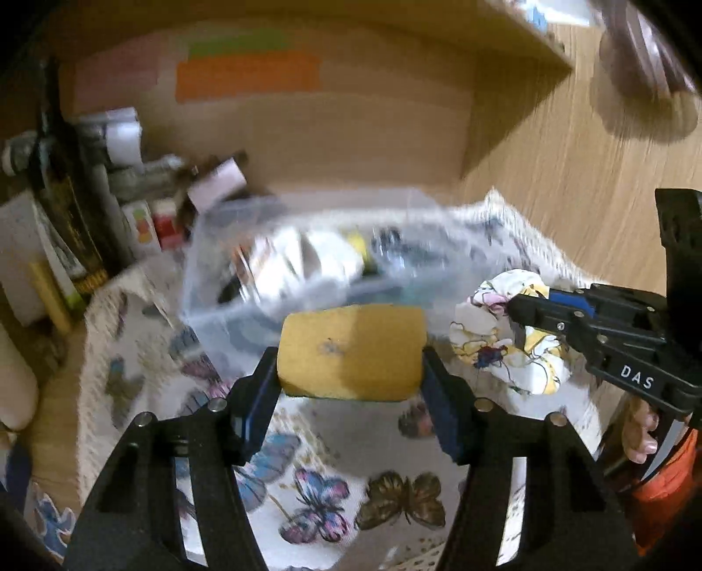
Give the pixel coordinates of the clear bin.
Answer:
(272,281)

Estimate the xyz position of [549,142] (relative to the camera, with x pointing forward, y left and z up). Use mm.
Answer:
(296, -318, 226)

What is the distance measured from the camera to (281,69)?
0.915ft

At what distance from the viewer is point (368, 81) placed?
333 mm

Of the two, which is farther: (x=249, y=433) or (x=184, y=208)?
(x=184, y=208)

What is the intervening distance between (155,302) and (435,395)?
0.737 feet

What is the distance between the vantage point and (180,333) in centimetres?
19.9

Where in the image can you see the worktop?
(57, 395)

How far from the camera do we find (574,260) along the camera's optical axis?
0.311m

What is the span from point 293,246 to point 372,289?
0.214 feet

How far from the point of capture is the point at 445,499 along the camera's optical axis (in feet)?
0.393

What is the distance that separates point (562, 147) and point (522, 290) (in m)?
0.330

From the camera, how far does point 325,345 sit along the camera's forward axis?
107mm

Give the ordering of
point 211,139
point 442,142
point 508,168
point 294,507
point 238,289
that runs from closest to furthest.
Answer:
point 294,507 < point 238,289 < point 211,139 < point 508,168 < point 442,142

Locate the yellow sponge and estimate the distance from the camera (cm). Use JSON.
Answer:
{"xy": [353, 354], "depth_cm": 10.7}

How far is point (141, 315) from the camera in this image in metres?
0.206

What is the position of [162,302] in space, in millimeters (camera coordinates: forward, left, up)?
(196, 165, -16)

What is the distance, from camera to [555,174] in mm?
308

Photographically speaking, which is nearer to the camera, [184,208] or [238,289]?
[238,289]

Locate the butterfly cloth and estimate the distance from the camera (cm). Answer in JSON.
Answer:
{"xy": [316, 488], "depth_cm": 12.6}

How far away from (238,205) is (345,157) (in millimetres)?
224
